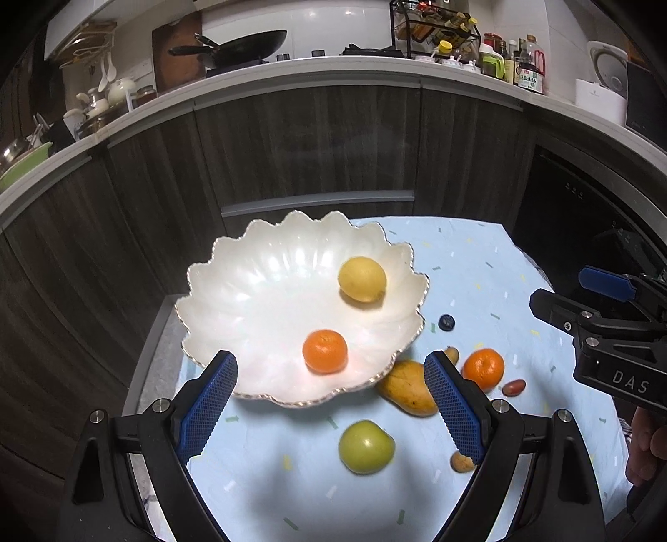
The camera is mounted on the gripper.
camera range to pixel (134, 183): 592 mm
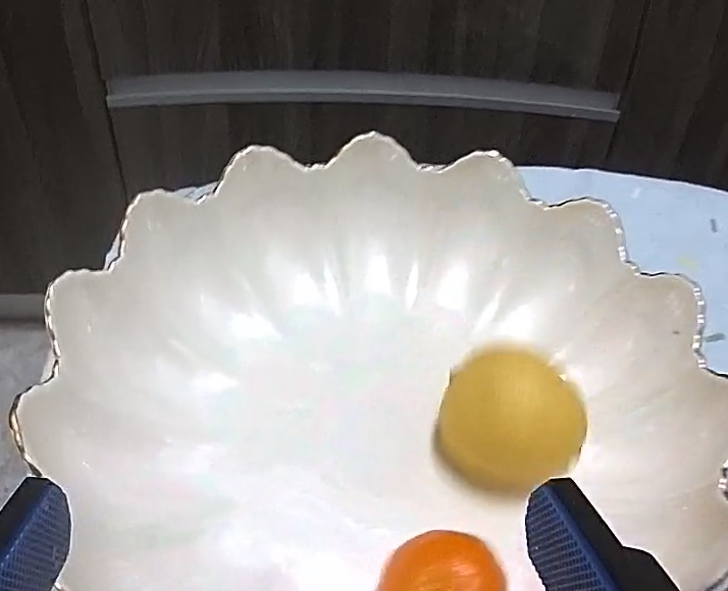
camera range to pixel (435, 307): 325 mm
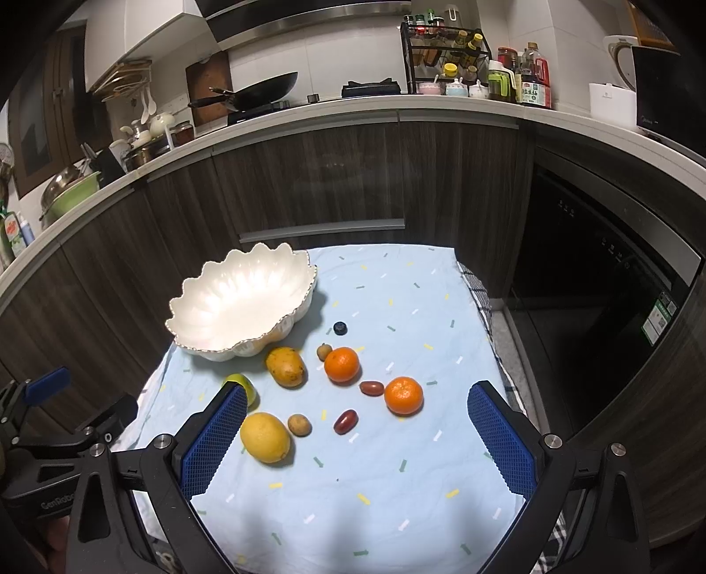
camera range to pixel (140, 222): 772 mm
